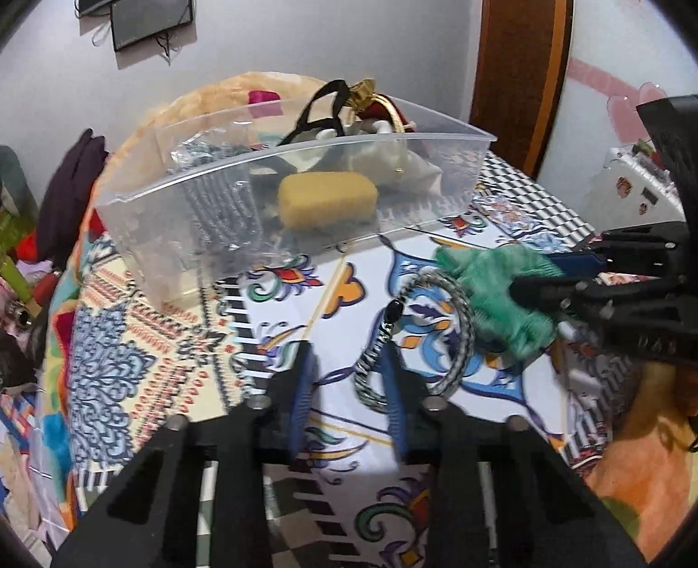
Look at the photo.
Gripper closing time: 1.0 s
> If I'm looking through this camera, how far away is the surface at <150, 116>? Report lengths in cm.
approximately 94.9cm
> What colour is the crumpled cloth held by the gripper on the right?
Green
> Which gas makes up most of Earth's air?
Nitrogen
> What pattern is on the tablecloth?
It has colourful floral scrollwork with black-and-white checks and stripes.
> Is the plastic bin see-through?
Yes, it is.
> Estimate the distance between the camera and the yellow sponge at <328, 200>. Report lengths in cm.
approximately 15.4cm
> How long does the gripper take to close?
1.0 s
